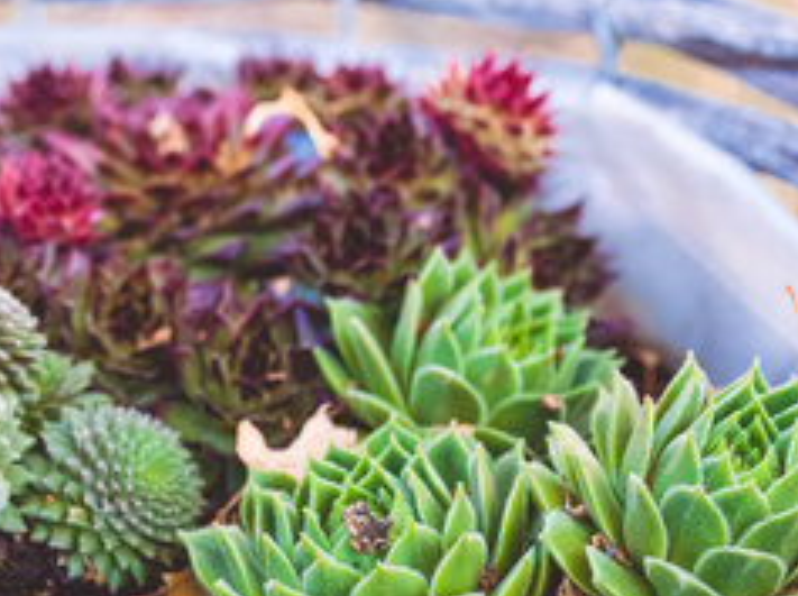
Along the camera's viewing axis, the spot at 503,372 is 406 millimetres out.
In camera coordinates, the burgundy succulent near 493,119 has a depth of 465 millimetres.
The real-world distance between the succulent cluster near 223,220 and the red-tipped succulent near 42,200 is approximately 45 millimetres.
